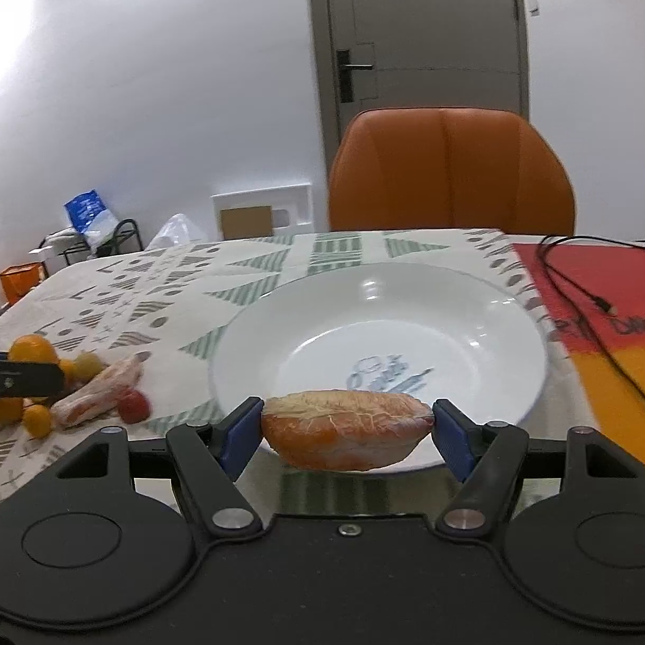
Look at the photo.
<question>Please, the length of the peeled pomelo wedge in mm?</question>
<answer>about 57 millimetres</answer>
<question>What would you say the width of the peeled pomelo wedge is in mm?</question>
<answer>about 28 millimetres</answer>
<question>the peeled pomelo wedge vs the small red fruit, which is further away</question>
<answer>the small red fruit</answer>
